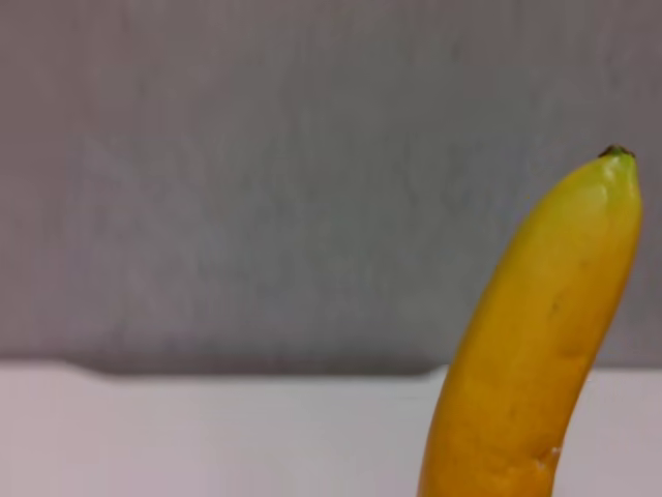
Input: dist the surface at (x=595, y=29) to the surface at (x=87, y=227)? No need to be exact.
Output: 48 cm
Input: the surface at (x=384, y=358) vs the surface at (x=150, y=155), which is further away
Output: The surface at (x=384, y=358)
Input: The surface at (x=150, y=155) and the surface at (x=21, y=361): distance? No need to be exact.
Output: 23 cm
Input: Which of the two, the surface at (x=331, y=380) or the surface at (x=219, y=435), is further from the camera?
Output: The surface at (x=331, y=380)
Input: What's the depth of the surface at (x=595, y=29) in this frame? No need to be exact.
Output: 58 cm
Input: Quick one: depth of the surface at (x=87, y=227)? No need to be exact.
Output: 54 cm
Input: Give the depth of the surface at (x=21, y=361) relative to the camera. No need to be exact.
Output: 58 cm
